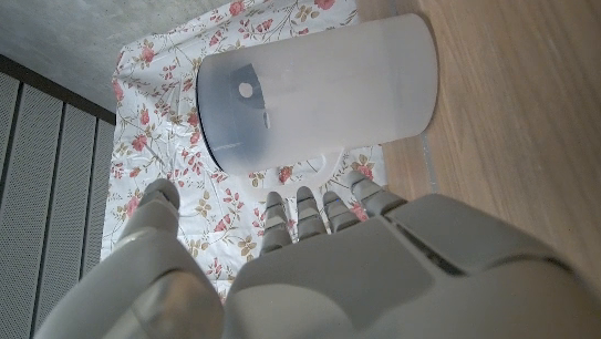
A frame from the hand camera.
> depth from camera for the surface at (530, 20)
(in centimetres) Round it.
Roughly 16 centimetres
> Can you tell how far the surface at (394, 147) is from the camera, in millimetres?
Roughly 495 millimetres
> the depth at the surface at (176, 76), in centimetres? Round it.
Roughly 86 centimetres
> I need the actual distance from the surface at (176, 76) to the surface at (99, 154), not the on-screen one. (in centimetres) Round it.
Roughly 106 centimetres
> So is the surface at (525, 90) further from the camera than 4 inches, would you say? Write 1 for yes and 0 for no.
1
